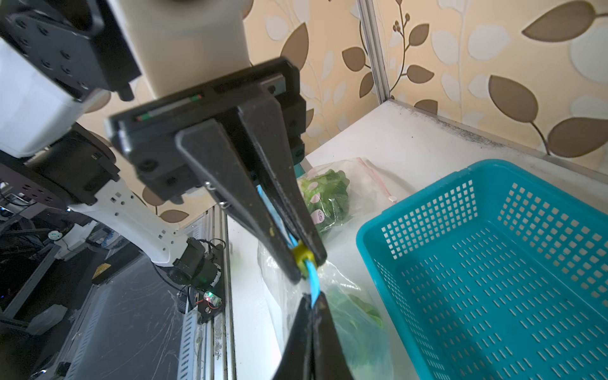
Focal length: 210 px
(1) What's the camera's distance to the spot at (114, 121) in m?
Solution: 0.097
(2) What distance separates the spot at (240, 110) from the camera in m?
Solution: 0.111
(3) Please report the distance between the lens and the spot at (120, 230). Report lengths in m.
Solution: 0.383
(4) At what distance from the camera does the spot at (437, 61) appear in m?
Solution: 0.543
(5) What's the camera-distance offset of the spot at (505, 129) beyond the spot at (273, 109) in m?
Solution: 0.362
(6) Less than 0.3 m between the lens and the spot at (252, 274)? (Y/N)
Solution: N
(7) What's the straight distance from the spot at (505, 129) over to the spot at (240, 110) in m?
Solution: 0.610
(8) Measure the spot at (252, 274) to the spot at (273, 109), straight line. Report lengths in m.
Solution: 0.504
